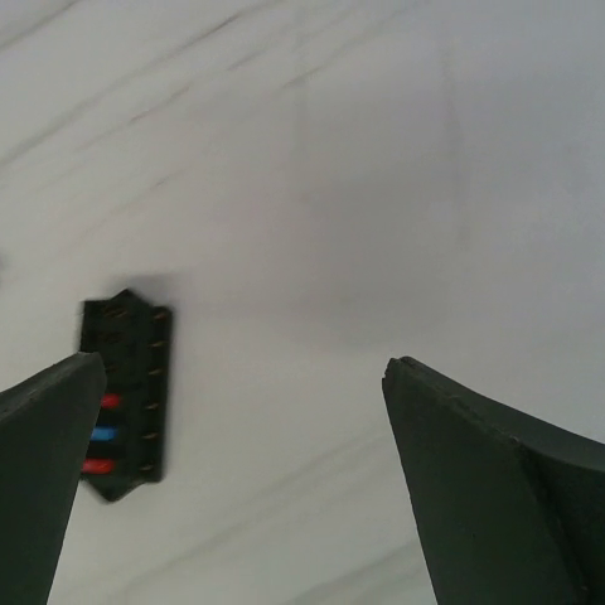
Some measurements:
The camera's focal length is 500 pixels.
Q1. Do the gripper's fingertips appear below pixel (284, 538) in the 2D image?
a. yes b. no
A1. b

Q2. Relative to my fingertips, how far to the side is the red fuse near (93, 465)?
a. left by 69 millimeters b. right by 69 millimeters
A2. a

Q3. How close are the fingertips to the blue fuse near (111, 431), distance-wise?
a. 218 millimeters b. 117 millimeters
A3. b

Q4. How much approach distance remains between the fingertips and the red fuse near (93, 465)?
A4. 8 millimeters.

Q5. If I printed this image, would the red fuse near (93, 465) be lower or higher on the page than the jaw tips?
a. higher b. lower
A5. b

